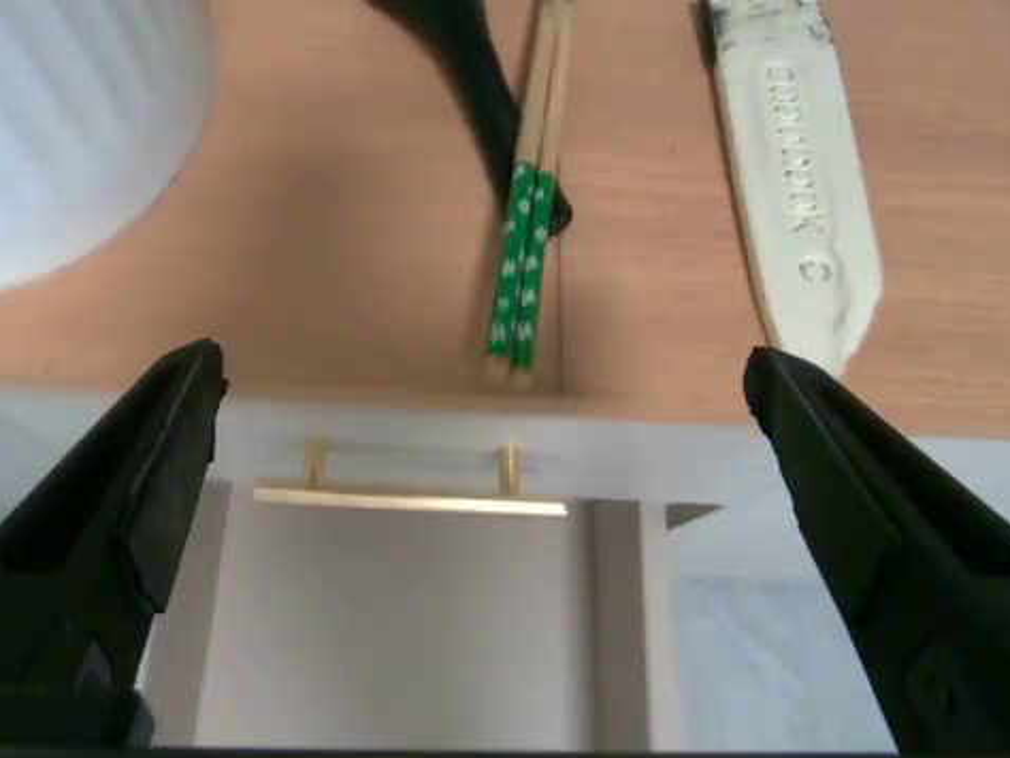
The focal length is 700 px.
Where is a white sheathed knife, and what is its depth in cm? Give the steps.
Location: (778, 84)
Edge pixels: (735, 195), (859, 172)
Size in the image = √((859 - 735)² + (195 - 172)²) = 126 px
Actual size ≈ 4.2 cm
Distance from the camera = focal length × actual size / size in the image = 700 × 4.2 / 126 = 23.3 cm
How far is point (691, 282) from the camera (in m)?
0.23
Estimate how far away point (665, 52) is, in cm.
26.4
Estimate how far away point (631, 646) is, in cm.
46.8
